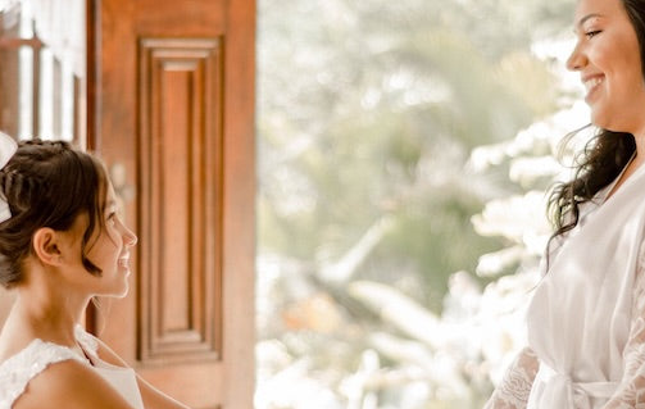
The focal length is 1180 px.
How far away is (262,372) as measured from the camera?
7029mm

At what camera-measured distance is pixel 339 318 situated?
732 centimetres

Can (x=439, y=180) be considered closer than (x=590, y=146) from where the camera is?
No

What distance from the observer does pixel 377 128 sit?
297 inches

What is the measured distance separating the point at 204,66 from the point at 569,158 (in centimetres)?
244

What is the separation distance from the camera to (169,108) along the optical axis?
344cm

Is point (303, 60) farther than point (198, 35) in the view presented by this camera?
Yes

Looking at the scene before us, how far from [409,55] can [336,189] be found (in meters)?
0.97

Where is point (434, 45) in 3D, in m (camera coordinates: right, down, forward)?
(0.71, -1.01, 7.50)

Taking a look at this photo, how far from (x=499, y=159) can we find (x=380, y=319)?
1.42 m

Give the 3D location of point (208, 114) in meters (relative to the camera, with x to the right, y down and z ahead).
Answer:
(-0.33, -0.26, 3.47)

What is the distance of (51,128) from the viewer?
12.9 ft

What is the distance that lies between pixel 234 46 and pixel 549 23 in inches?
178

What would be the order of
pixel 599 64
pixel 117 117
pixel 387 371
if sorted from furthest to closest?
pixel 387 371
pixel 117 117
pixel 599 64

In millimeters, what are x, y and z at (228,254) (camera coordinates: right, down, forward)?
(-276, 148, 3507)

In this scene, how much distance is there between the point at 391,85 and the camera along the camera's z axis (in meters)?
7.57

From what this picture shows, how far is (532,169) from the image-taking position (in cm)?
517

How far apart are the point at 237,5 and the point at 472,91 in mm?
4137

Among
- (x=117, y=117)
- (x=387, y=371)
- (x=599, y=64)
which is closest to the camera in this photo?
(x=599, y=64)

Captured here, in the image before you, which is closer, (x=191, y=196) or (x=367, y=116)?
(x=191, y=196)

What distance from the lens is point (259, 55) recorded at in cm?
751

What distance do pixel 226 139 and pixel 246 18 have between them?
36cm

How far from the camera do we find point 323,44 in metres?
7.67
